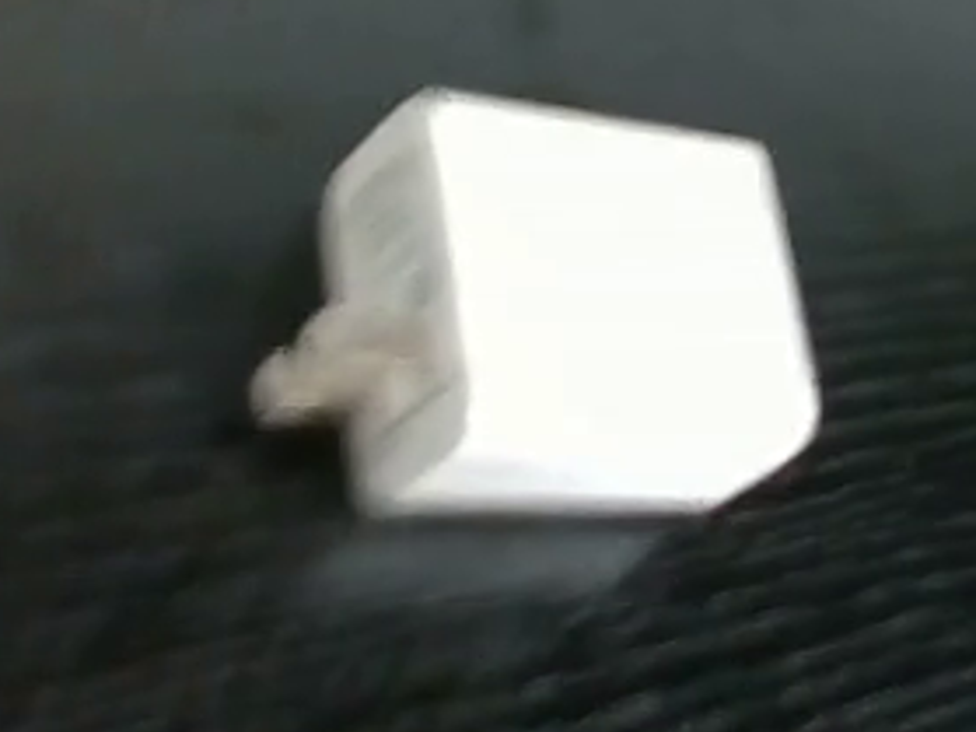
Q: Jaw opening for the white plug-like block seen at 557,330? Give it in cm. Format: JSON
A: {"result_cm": 6.0}
